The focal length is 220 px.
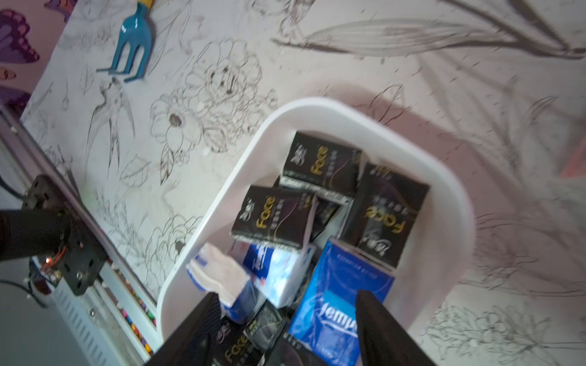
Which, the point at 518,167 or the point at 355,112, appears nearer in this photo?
the point at 355,112

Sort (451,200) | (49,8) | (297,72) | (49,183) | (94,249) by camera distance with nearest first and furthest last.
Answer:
(451,200) → (297,72) → (94,249) → (49,183) → (49,8)

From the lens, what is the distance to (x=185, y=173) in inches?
10.79

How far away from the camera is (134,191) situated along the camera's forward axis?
296 mm

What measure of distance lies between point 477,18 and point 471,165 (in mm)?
125

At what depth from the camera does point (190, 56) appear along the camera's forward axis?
0.288 metres

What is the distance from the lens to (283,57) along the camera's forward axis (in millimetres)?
248

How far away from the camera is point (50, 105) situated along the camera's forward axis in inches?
14.55

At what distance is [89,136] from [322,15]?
0.381 metres

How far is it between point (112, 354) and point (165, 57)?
0.380 meters

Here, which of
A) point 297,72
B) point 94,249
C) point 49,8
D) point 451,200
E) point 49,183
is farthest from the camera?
point 49,8

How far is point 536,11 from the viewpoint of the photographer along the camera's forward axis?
0.184m

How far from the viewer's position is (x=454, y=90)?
196 mm

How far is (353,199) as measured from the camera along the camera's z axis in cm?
17.4

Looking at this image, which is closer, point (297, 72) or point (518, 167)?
point (518, 167)

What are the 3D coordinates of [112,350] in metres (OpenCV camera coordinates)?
(-0.237, 0.205, 0.278)

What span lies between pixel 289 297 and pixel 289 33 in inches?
10.30

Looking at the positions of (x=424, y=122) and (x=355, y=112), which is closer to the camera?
(x=355, y=112)

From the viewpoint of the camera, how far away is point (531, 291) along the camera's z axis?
17.0 centimetres

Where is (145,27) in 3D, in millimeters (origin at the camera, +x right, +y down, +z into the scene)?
(-212, -209, 304)

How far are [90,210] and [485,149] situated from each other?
49.3cm

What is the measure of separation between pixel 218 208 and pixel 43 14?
531mm

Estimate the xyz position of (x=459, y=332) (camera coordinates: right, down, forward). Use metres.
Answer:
(0.136, 0.115, 0.181)
